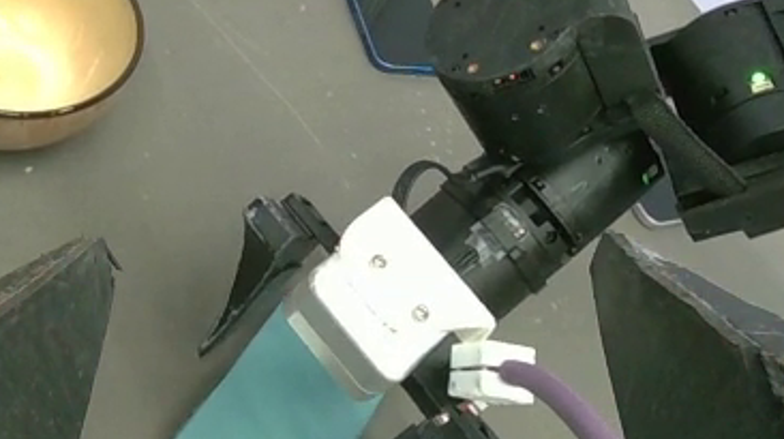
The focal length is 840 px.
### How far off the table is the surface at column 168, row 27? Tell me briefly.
It's 0.0 centimeters up.

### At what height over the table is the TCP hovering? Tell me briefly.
The tips are 25.7 centimeters up.

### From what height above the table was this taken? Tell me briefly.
The camera is at 37.4 centimeters.

